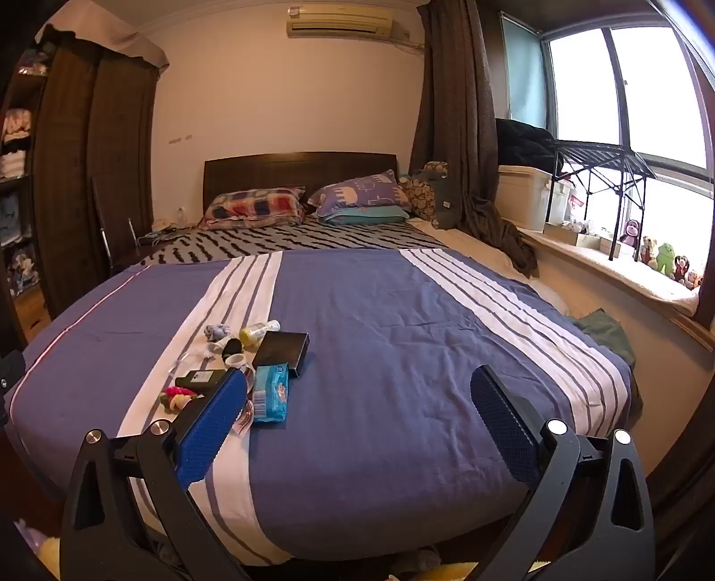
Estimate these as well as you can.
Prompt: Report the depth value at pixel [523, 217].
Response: It's roughly 1158 mm from the lens.

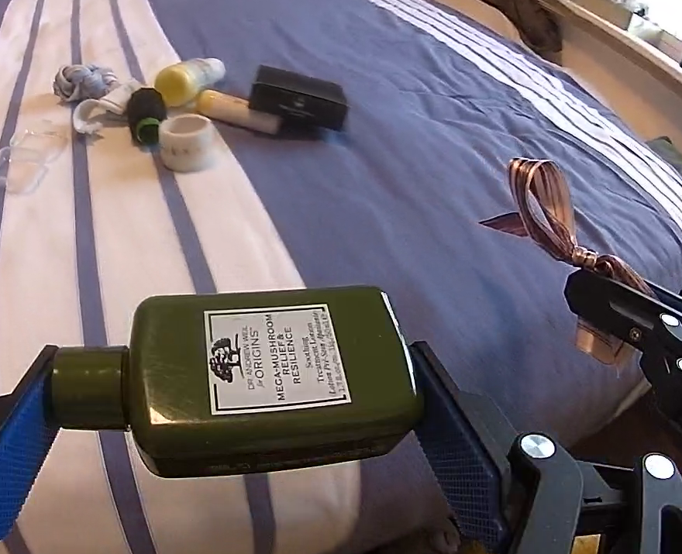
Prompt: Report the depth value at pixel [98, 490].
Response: It's roughly 154 mm from the lens.

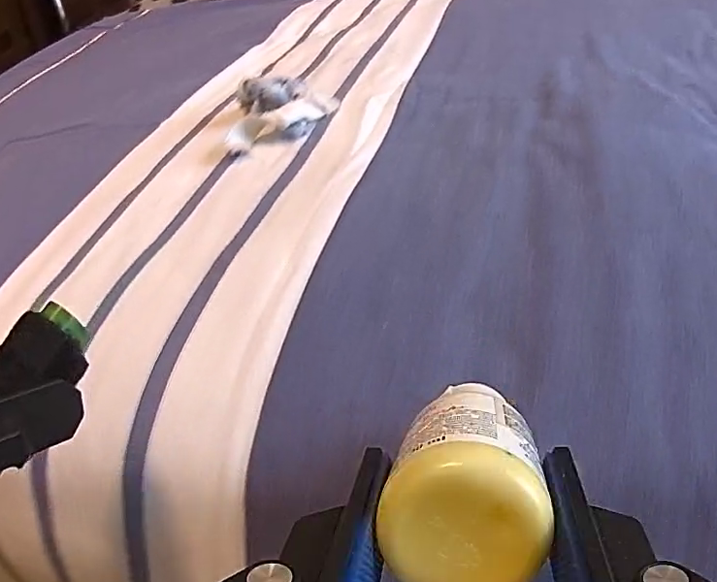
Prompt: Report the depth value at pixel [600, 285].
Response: It's roughly 220 mm from the lens.

